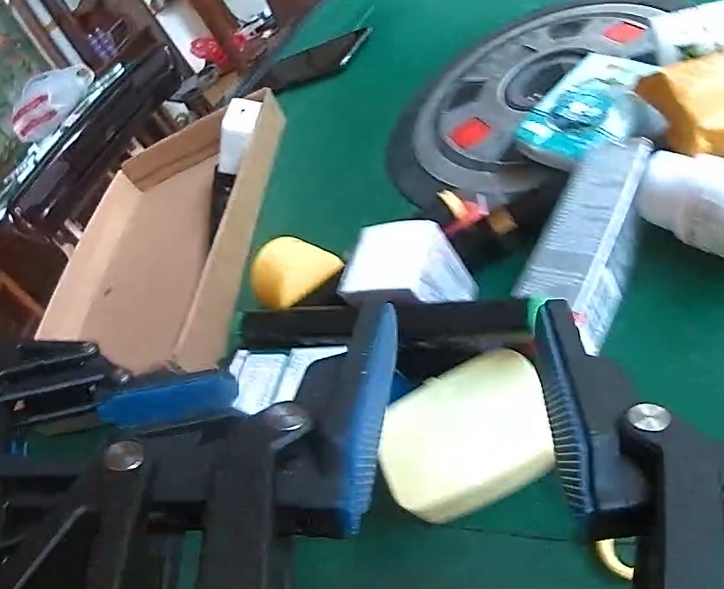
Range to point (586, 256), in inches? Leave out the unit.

7.2

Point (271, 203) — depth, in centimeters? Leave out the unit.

40.3

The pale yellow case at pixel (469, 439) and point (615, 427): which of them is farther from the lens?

pale yellow case at pixel (469, 439)

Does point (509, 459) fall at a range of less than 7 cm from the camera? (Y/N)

N

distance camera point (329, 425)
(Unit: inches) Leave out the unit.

3.5

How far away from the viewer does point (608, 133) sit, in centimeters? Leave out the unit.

22.0

